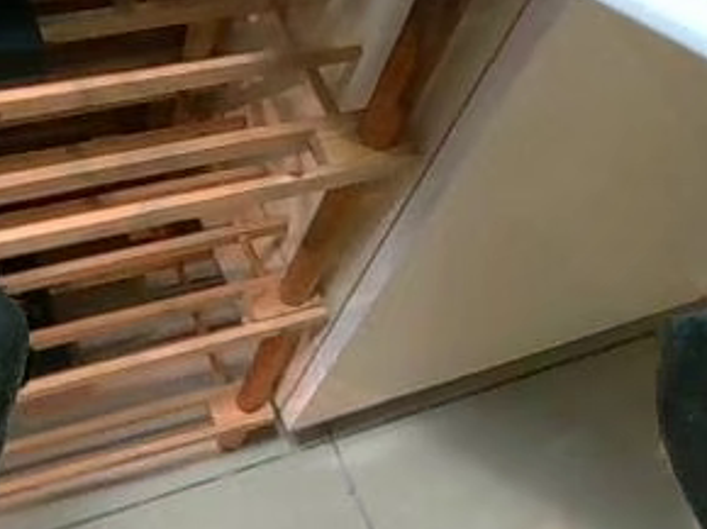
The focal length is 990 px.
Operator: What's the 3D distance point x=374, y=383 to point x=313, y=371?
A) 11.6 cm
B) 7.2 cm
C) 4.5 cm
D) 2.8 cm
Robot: B) 7.2 cm
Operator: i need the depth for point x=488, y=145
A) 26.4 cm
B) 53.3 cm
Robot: B) 53.3 cm
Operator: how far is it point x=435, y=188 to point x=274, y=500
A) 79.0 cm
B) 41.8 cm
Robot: B) 41.8 cm
